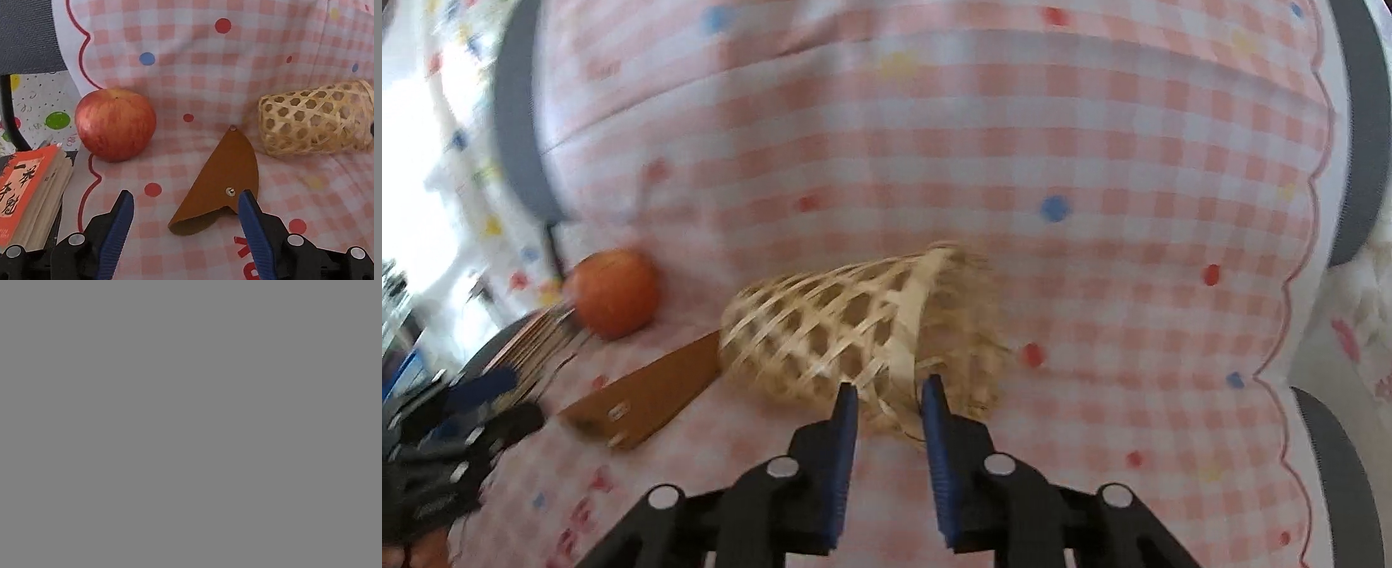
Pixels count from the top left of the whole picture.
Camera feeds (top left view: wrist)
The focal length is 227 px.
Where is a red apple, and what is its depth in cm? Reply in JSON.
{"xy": [115, 124], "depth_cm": 19.1}
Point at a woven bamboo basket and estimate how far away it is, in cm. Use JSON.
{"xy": [315, 124], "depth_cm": 18.6}
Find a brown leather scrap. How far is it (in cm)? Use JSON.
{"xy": [219, 186], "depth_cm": 17.6}
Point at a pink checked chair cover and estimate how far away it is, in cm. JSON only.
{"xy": [219, 36], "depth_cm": 19.3}
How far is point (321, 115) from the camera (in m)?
0.18
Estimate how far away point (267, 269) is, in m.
0.07
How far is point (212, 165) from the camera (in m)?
0.20
